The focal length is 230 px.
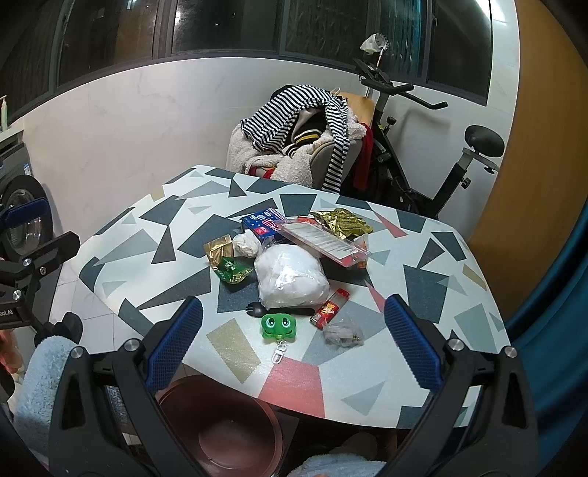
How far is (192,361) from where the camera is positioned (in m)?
0.250

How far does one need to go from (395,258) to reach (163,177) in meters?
1.228

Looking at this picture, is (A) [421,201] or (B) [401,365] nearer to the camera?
(B) [401,365]

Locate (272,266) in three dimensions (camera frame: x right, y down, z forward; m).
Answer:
(-0.033, 0.047, 0.336)

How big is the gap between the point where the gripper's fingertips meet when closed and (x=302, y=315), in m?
0.217

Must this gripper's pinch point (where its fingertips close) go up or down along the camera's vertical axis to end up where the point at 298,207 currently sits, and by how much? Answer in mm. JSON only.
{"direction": "up", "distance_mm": 110}

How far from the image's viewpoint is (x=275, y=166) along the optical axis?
973mm

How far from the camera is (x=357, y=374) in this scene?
0.822 feet

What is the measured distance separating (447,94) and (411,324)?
1.419 m

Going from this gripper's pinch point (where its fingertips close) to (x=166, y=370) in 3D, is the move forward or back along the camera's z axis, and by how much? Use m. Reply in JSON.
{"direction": "back", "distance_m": 0.062}

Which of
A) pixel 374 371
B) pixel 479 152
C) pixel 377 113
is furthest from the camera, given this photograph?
pixel 377 113

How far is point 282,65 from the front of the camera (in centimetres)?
104.6

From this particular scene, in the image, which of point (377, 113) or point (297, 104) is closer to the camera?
point (297, 104)

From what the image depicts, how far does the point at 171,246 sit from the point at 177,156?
0.895 meters

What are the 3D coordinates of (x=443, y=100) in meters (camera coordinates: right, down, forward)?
(0.858, -0.779, 0.921)

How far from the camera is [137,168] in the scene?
99.4 centimetres

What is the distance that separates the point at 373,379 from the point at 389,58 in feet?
6.444

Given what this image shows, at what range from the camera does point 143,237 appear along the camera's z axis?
1.426ft

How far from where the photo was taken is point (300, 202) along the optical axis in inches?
24.37

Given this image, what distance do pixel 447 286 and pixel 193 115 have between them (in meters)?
1.292

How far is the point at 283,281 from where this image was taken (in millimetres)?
316

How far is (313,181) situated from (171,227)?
543 millimetres

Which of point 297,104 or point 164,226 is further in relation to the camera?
point 297,104

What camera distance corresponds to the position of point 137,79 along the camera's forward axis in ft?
2.346

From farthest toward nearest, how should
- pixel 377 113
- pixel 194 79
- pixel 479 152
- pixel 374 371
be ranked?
pixel 377 113
pixel 194 79
pixel 479 152
pixel 374 371

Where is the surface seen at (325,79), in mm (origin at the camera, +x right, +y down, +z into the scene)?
(204, -1014, 1210)

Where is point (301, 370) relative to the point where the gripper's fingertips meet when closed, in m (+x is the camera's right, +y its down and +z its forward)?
(0.009, 0.140, 0.127)
